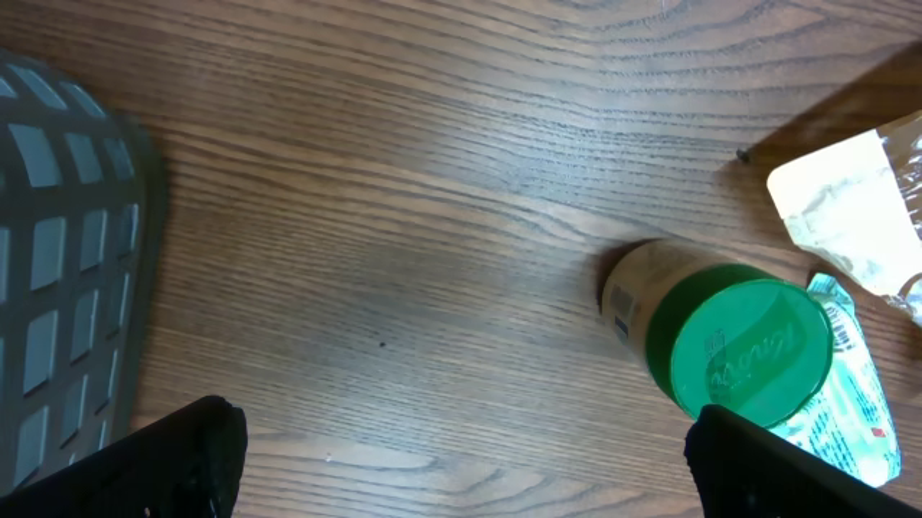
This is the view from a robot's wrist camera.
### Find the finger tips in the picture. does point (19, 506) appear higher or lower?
In the picture, point (19, 506) appears lower than the finger tips.

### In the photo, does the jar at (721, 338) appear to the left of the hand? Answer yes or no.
No

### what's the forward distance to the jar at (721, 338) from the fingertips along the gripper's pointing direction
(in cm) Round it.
Close to 8 cm.

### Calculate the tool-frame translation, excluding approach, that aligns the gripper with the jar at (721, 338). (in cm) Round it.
Move 10 cm right and 3 cm down.

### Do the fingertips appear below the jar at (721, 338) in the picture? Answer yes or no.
Yes.

